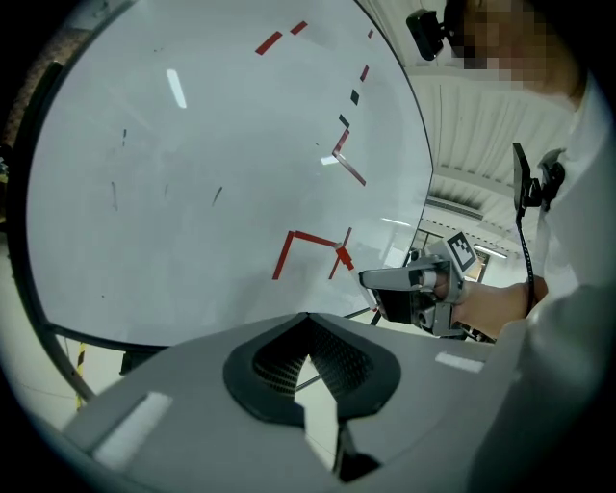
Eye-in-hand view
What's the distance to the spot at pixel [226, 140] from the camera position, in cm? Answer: 12.3cm
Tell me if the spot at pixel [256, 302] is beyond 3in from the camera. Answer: yes
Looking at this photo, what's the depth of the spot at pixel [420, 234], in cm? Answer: 499.6cm
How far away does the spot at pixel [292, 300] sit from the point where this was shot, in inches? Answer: 10.5in
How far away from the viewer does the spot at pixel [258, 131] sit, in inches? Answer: 5.5in
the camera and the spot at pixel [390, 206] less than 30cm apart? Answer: no
